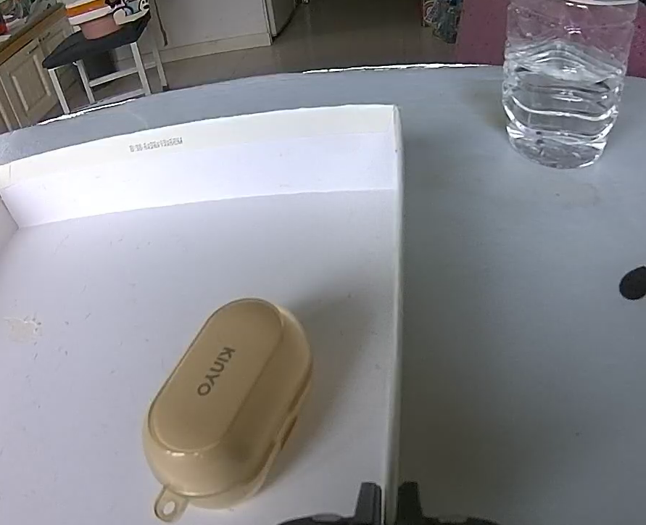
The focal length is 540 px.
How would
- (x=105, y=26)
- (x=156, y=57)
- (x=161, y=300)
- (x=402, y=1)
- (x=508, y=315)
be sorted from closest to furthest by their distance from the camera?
(x=508, y=315) < (x=161, y=300) < (x=105, y=26) < (x=156, y=57) < (x=402, y=1)

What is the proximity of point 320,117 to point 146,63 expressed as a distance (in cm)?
231.9

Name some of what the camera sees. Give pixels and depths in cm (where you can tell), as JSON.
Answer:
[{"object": "water bottle", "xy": [570, 11]}, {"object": "beige KINYO case", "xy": [229, 399], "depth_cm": 16.1}]

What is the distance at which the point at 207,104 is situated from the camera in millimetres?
414

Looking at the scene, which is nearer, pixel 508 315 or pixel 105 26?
pixel 508 315

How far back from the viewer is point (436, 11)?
8.005ft

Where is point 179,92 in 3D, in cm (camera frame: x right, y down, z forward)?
(-12.6, -15.0, 44.4)

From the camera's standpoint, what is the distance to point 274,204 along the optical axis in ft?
0.965

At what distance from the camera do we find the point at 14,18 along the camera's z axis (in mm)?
2226

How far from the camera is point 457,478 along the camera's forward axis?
0.169 metres

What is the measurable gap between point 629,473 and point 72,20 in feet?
7.440

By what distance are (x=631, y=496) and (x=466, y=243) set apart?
14.1 cm

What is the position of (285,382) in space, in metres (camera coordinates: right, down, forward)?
(-0.013, 0.039, 0.173)

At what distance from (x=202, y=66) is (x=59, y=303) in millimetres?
2554

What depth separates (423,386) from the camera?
199 mm

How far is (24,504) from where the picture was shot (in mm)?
184

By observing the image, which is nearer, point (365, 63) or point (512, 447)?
point (512, 447)

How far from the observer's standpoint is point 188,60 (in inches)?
105.09
